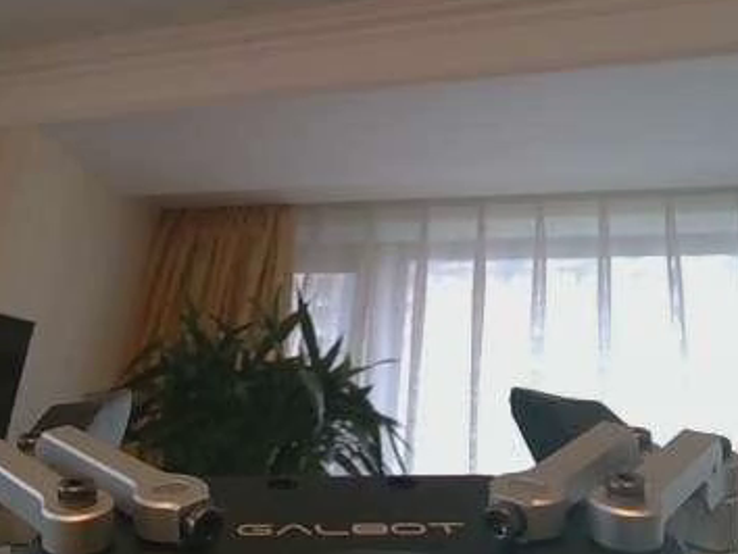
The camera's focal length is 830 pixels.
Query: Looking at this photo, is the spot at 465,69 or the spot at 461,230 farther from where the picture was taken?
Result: the spot at 461,230
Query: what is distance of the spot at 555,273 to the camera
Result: 2.59 m
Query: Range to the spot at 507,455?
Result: 2.42 m
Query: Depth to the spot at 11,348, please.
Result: 1.90 m
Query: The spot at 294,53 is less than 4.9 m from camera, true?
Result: yes
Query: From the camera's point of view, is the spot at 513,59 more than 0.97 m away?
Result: yes
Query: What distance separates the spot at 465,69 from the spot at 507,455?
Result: 1.13 m
